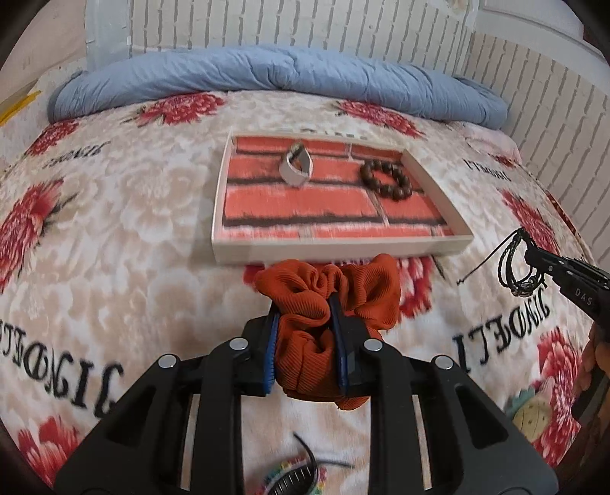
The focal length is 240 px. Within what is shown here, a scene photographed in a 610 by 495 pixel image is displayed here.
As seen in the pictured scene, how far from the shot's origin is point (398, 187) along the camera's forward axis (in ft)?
1.08

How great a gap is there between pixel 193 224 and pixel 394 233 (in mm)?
243

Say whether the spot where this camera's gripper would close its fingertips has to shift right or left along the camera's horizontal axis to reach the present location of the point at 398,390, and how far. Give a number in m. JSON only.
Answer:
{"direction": "right", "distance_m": 0.027}

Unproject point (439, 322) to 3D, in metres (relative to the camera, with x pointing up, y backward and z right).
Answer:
(-0.085, -0.212, 0.144)

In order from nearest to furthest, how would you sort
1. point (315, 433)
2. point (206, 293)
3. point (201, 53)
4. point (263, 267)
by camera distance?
point (315, 433) < point (206, 293) < point (263, 267) < point (201, 53)

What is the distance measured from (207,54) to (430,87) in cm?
81.2

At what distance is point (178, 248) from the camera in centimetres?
22.0

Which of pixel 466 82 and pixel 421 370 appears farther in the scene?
pixel 466 82

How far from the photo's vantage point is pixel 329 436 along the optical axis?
0.13 m

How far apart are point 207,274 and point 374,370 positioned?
0.599 feet

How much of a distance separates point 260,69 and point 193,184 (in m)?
0.54

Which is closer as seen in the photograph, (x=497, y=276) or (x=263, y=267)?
(x=263, y=267)

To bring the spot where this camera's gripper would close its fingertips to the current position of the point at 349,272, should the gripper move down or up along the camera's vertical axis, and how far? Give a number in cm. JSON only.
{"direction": "up", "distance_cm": 1.9}

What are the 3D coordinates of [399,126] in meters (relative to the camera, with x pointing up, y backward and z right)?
(0.337, -0.586, 0.275)

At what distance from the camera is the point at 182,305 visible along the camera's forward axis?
18.3 centimetres

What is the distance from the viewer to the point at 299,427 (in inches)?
5.33

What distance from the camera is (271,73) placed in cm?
58.7

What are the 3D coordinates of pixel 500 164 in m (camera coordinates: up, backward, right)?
(0.304, -0.645, 0.763)

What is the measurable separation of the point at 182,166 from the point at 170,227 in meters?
0.13

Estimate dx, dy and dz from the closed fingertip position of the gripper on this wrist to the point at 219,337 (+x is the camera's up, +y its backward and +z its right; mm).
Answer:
(-43, -42, -69)

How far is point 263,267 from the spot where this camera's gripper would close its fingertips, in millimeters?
103

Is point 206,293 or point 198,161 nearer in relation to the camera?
point 206,293

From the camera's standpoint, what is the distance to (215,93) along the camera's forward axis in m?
0.58

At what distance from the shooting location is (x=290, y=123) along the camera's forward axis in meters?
0.46

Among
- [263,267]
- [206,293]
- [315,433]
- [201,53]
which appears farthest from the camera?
[201,53]

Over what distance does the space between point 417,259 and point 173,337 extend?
0.907 feet

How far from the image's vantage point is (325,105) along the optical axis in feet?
1.96
